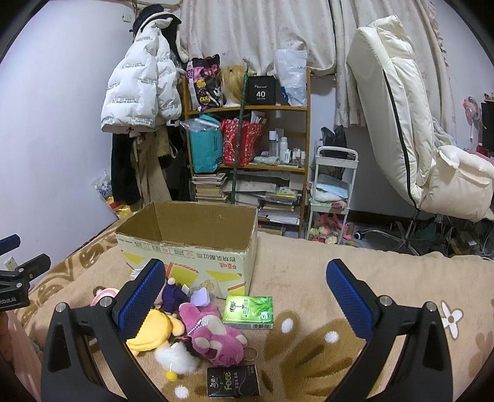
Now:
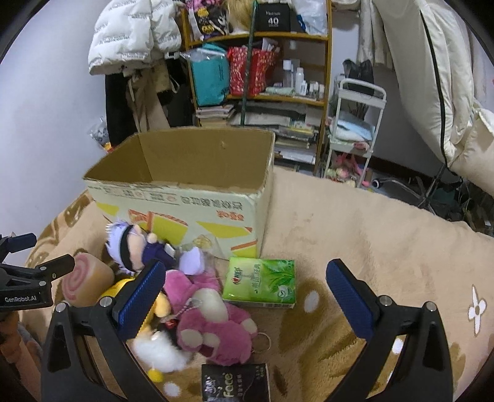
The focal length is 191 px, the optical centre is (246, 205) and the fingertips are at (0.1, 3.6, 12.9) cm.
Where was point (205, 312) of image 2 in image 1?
[210, 328]
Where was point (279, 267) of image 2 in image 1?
[261, 301]
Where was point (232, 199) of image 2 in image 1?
[229, 255]
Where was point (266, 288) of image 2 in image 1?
[252, 313]
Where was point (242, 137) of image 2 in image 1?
[234, 212]
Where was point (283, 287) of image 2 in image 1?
[264, 313]
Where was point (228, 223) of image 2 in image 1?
[226, 271]
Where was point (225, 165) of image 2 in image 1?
[221, 232]
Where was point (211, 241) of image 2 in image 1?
[214, 284]
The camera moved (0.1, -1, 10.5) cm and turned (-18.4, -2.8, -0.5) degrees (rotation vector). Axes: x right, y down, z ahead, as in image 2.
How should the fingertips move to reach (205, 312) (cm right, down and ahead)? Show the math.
In image 1: (210, 328)
Lens distortion: too large to triangulate
Depth ≈ 15.4 cm
Right of the camera ≈ -3.8 cm
Down from the camera ≈ 10.0 cm
From the fingertips = (right, down, depth) - fingertips = (-3.8, 10.0, 15.4) - (0.1, 3.6, 12.9) = (-3.9, 6.4, 2.5) cm
Between the fingers? no
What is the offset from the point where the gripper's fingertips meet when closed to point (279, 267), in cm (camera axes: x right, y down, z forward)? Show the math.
In image 1: (261, 301)
Lens distortion: too large to triangulate
Depth ≈ 19.5 cm
Right of the camera ≈ 3.6 cm
Down from the camera ≈ 6.7 cm
From the fingertips = (right, down, depth) - fingertips = (3.6, 6.7, 19.5) - (0.1, 3.6, 12.9) = (3.5, 3.1, 6.6) cm
Between the fingers? no
